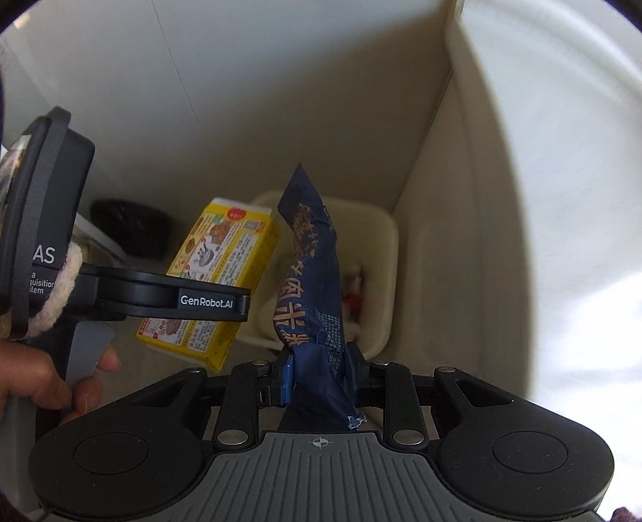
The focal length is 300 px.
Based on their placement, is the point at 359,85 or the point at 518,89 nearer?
the point at 518,89

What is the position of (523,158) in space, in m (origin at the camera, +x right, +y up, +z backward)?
(0.125, 0.077, -0.145)

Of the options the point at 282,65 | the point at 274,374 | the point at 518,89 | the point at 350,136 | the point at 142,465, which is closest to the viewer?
the point at 142,465

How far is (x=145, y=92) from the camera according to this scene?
13.68 inches

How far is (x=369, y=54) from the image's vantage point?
28.4cm

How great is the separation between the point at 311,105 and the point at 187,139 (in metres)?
0.25

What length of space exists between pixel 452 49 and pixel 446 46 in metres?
0.03

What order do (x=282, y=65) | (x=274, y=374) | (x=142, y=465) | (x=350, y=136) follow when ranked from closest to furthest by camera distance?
(x=142, y=465) → (x=274, y=374) → (x=282, y=65) → (x=350, y=136)

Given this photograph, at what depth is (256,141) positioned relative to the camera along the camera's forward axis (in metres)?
0.46

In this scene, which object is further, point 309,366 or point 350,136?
point 350,136

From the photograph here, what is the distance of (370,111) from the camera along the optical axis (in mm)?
377

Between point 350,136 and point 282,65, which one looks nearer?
point 282,65

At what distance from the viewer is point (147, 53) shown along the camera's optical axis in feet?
0.91

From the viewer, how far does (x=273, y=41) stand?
27.6 centimetres

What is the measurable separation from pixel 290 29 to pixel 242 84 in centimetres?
12.0

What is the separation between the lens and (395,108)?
362 millimetres

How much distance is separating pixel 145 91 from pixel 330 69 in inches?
11.98

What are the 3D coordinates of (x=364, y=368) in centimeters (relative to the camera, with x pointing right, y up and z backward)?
(1.4, -3.1, -10.1)

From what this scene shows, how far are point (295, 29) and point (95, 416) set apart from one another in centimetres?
39.1

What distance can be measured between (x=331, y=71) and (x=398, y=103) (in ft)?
0.34

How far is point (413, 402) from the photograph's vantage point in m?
0.07

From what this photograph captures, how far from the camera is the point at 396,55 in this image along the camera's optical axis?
0.911 ft

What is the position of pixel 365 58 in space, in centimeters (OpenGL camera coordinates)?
(5.1, 27.3, -29.1)
